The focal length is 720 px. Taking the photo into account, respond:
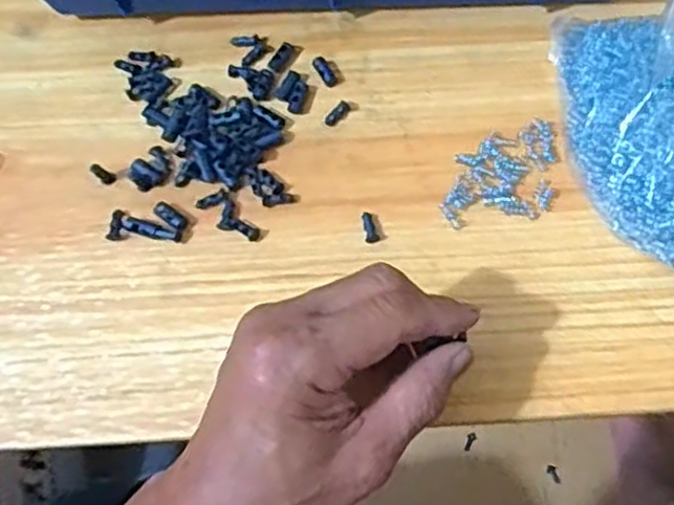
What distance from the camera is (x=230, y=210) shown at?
1.318ft

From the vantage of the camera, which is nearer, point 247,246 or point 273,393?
point 273,393

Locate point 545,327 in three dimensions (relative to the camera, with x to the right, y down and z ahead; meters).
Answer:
(0.105, 0.037, 0.353)

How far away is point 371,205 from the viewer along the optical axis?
0.390 m

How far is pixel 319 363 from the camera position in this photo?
0.274m

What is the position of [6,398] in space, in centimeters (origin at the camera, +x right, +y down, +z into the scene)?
(-15.5, 6.7, 40.2)

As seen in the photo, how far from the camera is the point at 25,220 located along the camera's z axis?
437 millimetres

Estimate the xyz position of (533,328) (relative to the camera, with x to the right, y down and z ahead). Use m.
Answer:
(0.099, 0.038, 0.356)

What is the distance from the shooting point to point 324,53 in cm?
42.4

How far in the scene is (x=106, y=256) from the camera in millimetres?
413

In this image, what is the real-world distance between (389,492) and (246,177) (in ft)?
1.843

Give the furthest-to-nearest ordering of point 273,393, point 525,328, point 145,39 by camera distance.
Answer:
point 145,39
point 525,328
point 273,393

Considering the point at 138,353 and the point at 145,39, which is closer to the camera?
the point at 138,353

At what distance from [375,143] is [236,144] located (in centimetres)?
7.6

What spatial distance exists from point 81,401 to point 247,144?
0.150 metres

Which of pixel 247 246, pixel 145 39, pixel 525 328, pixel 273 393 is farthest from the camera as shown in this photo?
pixel 145 39

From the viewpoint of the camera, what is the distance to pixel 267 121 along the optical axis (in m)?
0.412

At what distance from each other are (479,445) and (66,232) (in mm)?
578

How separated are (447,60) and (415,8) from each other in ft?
0.146

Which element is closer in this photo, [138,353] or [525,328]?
[525,328]

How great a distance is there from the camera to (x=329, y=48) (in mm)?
426

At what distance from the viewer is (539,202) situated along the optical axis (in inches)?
14.57

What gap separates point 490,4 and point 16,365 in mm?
321
